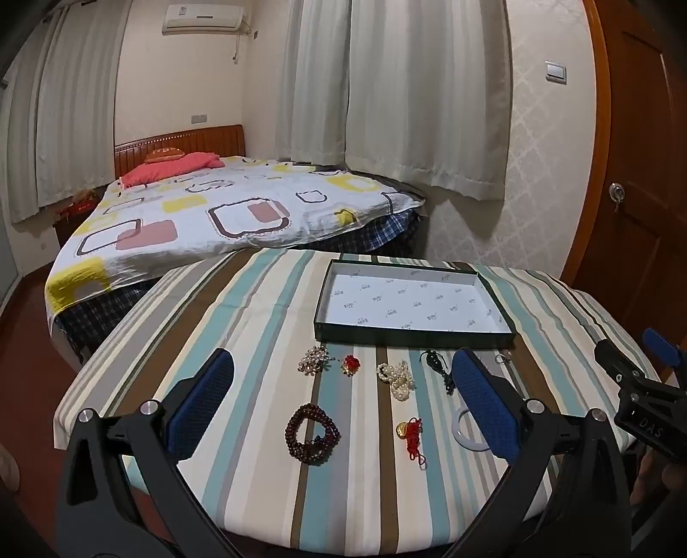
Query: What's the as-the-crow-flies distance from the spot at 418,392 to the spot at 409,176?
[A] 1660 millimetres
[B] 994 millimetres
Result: B
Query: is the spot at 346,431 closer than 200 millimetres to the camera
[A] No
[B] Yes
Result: A
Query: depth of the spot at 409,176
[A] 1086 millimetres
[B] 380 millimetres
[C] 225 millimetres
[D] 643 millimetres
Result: A
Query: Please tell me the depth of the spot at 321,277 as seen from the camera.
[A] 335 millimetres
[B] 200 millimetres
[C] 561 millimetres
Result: C
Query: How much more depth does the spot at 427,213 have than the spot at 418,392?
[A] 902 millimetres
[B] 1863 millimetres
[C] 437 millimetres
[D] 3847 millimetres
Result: A
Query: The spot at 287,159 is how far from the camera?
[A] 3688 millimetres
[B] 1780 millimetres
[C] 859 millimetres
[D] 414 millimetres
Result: B
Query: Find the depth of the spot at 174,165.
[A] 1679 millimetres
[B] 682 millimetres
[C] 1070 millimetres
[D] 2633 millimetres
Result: A
